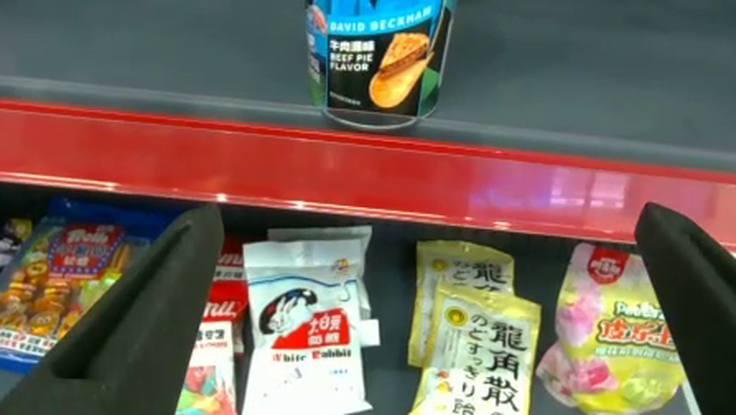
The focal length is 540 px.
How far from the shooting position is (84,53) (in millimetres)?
297

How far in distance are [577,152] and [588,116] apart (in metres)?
0.028

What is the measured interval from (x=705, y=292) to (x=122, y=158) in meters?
0.251

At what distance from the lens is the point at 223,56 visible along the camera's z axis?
0.979ft

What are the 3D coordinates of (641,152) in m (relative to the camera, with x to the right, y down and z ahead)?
(0.134, -0.027, 0.265)

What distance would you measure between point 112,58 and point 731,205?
0.325 meters

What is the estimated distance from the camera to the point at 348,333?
0.608m

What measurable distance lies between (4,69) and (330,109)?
16.7cm

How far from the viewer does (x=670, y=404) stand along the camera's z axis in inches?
24.14

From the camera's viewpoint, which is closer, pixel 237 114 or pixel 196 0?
pixel 237 114

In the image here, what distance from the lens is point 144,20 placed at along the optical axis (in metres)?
0.327

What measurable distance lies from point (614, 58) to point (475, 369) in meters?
0.385

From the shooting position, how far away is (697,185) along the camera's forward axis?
0.860ft

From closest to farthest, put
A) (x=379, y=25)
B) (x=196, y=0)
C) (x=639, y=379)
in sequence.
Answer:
(x=379, y=25) → (x=196, y=0) → (x=639, y=379)

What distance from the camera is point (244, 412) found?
571 millimetres

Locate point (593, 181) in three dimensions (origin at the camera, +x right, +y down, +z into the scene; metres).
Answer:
(0.110, -0.012, 0.264)

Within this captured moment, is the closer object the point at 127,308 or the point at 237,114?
the point at 127,308

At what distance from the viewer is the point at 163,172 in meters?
0.268

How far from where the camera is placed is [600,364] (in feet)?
1.814

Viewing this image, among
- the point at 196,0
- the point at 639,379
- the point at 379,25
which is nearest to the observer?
the point at 379,25

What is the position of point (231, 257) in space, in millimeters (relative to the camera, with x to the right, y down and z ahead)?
(-179, 67, 711)

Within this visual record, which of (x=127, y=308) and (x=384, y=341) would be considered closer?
(x=127, y=308)

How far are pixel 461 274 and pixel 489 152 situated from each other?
459 millimetres
